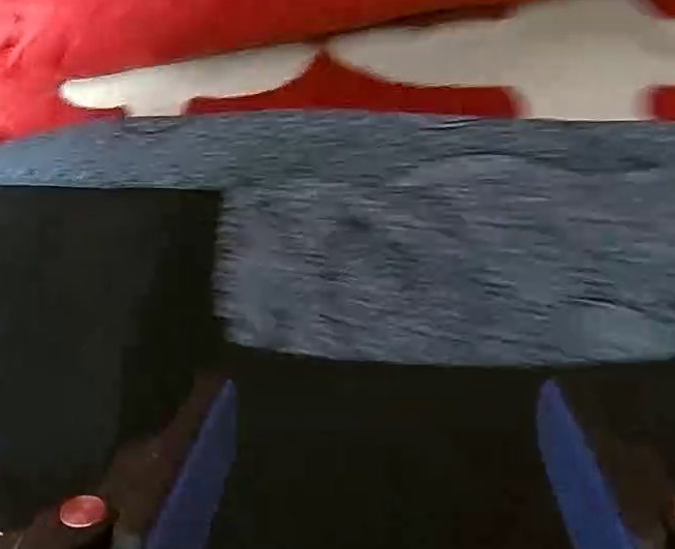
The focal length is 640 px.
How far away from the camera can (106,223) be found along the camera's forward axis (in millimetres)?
242

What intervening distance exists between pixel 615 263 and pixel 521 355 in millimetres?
34

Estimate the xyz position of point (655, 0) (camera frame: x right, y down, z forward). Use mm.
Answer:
(104, -89, 175)

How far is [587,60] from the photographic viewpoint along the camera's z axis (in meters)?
0.187

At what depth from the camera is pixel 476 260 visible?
168 mm

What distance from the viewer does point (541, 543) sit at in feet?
0.497

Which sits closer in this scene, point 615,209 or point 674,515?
point 674,515

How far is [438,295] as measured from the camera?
0.173 meters

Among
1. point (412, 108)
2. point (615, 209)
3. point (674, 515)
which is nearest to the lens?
point (674, 515)

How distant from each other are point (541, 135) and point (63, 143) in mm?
209

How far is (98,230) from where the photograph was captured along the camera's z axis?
0.244 metres

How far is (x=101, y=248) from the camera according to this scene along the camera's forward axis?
242 millimetres

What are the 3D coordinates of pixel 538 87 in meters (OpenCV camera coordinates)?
(0.066, -0.061, 0.196)

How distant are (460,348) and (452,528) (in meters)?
0.050

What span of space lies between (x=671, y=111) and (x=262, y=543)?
18.6 cm

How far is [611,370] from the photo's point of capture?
149mm

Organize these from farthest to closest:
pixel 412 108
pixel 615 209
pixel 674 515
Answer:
pixel 412 108 > pixel 615 209 > pixel 674 515

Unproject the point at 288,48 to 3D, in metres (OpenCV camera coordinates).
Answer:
(-0.021, -0.091, 0.244)

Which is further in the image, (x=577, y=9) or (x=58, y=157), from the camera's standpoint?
(x=58, y=157)

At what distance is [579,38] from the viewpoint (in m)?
0.188

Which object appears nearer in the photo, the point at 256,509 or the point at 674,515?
the point at 674,515

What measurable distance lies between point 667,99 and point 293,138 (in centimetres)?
12.2

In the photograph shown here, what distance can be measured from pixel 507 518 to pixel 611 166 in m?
0.098
